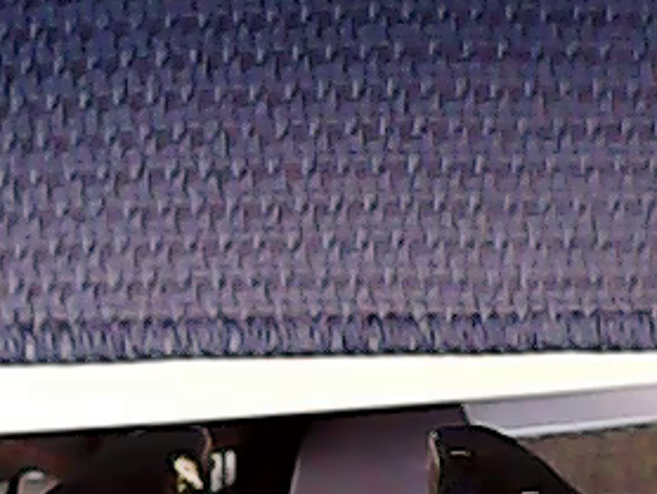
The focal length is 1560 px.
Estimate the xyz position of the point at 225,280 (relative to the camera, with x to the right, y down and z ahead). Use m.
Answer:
(-0.025, 0.008, 0.385)

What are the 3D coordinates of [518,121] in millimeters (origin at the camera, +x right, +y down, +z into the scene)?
(46, -30, 378)

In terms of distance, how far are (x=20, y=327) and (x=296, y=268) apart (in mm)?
71

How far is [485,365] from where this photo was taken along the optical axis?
0.39m

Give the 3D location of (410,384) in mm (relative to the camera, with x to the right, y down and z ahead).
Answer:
(21, 36, 407)

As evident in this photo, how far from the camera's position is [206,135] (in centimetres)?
37.9

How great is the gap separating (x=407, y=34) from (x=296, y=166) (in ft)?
0.14

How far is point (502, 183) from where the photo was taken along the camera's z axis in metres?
0.38

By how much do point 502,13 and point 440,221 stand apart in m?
0.05

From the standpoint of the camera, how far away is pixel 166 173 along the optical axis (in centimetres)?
38.1

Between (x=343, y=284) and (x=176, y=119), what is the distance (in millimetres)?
58

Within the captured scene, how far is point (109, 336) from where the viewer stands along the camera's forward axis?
38.8 centimetres

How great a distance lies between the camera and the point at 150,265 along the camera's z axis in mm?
385

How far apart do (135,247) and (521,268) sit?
95 mm

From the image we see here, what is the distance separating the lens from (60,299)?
38.7 centimetres

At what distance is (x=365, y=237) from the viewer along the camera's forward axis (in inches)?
15.08

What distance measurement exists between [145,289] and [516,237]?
93 millimetres

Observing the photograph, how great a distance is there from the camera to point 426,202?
1.251 ft
